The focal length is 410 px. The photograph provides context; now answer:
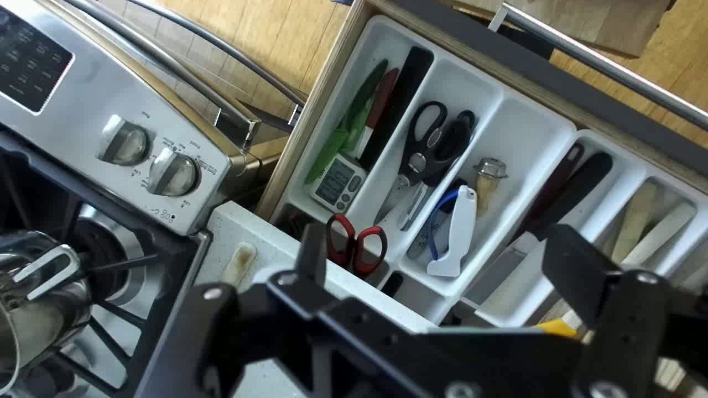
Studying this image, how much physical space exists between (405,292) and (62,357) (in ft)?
1.600

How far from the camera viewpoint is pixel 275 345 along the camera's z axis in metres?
0.117

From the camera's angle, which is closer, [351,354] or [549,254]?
[351,354]

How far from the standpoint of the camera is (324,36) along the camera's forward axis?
56.85 inches

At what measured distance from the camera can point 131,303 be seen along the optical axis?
0.543m

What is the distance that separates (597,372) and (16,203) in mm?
620

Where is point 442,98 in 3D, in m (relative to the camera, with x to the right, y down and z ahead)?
(0.110, -0.129, 0.518)

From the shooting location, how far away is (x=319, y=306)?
10.1 centimetres

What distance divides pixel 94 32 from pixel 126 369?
0.428 meters

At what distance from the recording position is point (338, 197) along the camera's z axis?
575 mm

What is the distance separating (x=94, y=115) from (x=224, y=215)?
191 mm

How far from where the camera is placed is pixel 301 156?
528 mm

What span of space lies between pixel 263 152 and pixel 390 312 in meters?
0.263

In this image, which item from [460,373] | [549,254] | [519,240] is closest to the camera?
[460,373]

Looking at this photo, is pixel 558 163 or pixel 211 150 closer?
pixel 211 150

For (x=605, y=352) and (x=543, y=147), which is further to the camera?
(x=543, y=147)

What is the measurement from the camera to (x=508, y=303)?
579 mm

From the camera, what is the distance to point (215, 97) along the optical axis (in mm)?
544

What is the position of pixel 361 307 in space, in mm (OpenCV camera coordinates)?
(1, 26, 97)

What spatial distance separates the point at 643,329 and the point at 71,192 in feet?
1.798

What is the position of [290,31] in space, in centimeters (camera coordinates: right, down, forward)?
(-24.1, -61.2, 147.7)

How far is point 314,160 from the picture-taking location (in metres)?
0.560

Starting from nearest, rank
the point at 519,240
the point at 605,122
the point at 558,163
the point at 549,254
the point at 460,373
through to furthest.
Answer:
1. the point at 460,373
2. the point at 549,254
3. the point at 605,122
4. the point at 558,163
5. the point at 519,240
